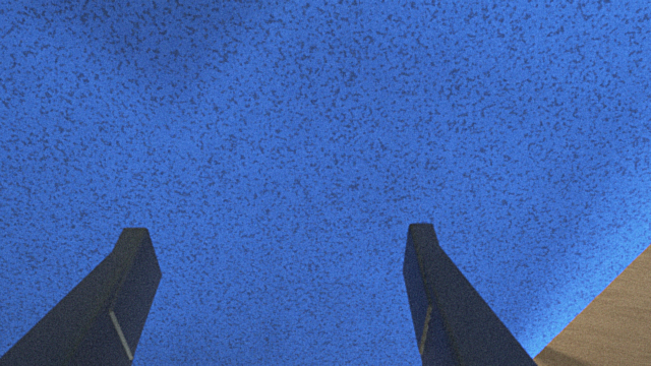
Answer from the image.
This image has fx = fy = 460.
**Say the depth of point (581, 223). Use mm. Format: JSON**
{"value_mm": 233}

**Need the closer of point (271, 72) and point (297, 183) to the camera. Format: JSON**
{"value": "point (271, 72)"}

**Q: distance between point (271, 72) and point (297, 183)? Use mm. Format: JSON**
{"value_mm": 56}

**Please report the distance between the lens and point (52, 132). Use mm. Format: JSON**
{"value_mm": 197}

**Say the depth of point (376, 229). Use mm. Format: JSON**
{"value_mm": 234}

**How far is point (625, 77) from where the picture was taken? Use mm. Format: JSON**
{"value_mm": 184}

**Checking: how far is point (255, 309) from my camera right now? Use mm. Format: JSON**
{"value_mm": 274}

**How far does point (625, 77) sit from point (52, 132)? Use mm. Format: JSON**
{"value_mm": 238}

